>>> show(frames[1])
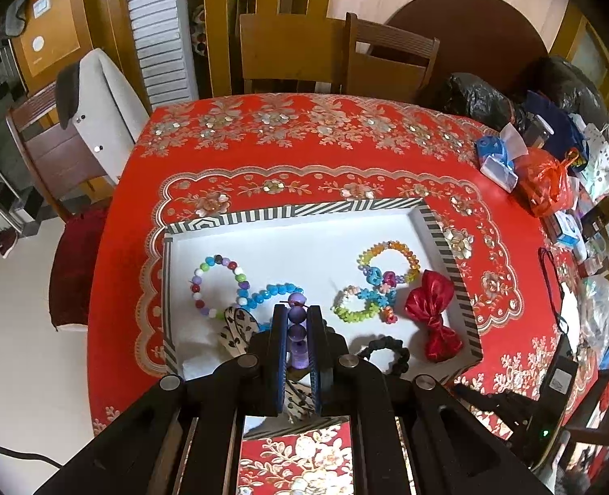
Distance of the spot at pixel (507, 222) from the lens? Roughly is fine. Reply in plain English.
Seen from the camera, the spot at pixel (507, 222) lies at a depth of 38 cm.
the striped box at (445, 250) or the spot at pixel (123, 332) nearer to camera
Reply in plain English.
Comparing the striped box at (445, 250) with the spot at pixel (123, 332), the nearer to the camera is the spot at pixel (123, 332).
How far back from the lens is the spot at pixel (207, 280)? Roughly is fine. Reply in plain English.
The distance between the camera and the spot at pixel (207, 280) comes out to 26 cm.
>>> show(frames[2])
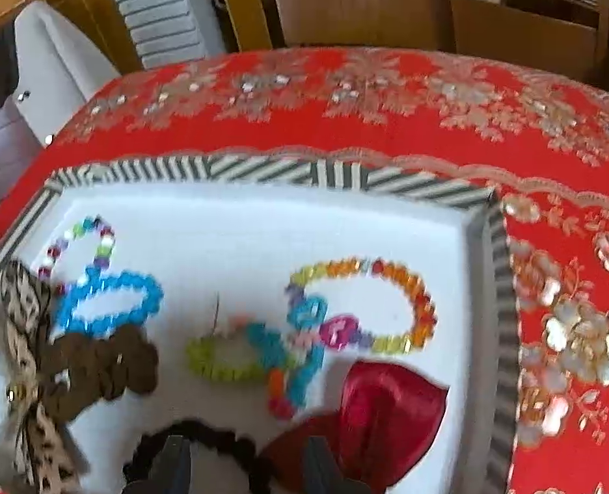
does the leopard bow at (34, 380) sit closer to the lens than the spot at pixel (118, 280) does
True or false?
true
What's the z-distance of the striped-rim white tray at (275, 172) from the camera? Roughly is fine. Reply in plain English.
The depth of the striped-rim white tray at (275, 172) is 25 cm.
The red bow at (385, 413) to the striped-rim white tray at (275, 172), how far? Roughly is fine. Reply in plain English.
The direct distance between the red bow at (385, 413) and the striped-rim white tray at (275, 172) works out to 16 cm.
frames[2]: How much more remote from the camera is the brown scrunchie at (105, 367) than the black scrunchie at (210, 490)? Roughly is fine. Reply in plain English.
The distance from the camera to the brown scrunchie at (105, 367) exceeds that to the black scrunchie at (210, 490) by 3 cm.
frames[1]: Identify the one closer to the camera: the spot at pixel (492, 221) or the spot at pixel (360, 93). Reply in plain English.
Between the spot at pixel (492, 221) and the spot at pixel (360, 93), the lens is nearest to the spot at pixel (492, 221).
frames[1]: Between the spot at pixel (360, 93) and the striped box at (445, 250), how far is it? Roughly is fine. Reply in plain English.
The spot at pixel (360, 93) lies at a distance from the striped box at (445, 250) of about 75 cm.
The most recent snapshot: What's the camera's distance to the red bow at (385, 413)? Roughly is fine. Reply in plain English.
Seen from the camera, the red bow at (385, 413) lies at a depth of 14 cm.
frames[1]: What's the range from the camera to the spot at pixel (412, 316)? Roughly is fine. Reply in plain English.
The image puts the spot at pixel (412, 316) at a depth of 25 cm.
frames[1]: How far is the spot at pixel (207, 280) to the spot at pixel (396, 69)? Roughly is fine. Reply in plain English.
The spot at pixel (207, 280) and the spot at pixel (396, 69) sit about 94 cm from each other.
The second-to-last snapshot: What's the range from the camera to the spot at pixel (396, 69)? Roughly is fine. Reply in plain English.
The range from the camera to the spot at pixel (396, 69) is 71 cm.
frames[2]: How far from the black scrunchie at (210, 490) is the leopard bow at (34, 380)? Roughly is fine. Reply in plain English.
The distance separating the leopard bow at (34, 380) and the black scrunchie at (210, 490) is roughly 12 cm.
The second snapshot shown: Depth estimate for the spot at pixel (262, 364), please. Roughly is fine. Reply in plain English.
The camera sees the spot at pixel (262, 364) at a depth of 19 cm.
